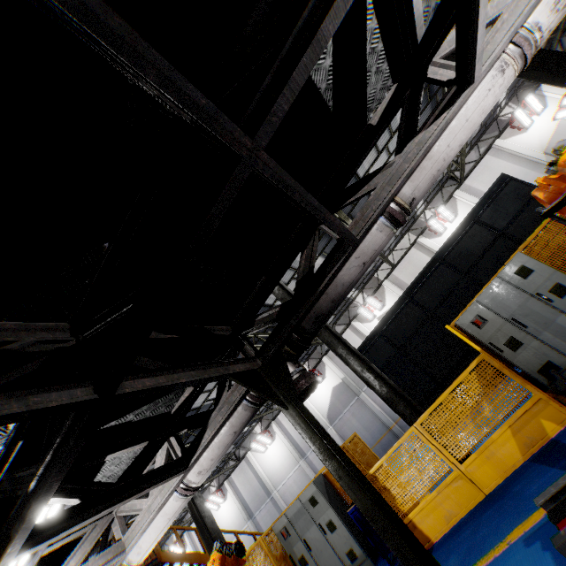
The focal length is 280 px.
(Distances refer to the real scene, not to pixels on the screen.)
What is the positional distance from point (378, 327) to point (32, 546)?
474 inches

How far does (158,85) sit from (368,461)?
8.79 metres

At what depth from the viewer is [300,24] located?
153 centimetres

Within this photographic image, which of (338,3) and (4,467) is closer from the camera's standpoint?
(338,3)

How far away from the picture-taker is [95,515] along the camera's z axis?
3068 mm

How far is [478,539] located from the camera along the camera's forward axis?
427 cm

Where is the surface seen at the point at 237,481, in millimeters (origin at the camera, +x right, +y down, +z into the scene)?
(-4300, 18745, 26719)

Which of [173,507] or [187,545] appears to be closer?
[173,507]

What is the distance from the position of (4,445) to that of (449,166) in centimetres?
2403

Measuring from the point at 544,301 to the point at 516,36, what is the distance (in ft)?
17.4

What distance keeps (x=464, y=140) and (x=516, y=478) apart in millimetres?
5350

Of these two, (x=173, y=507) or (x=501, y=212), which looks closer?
(x=173, y=507)

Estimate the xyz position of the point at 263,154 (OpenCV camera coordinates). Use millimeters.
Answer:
(-118, -764, 1681)

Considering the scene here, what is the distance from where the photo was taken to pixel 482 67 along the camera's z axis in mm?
2850

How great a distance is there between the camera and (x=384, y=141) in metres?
12.8

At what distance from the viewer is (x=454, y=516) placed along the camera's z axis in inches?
206

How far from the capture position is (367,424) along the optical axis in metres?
21.5

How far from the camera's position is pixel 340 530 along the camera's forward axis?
7.42 metres

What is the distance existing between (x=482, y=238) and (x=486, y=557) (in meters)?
10.5

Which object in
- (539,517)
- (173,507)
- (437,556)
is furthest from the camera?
(437,556)

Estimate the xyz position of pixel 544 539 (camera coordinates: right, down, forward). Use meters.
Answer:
(3.01, 2.95, 3.26)

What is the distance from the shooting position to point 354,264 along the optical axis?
345 centimetres

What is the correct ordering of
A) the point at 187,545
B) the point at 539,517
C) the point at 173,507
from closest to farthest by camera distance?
the point at 539,517
the point at 173,507
the point at 187,545
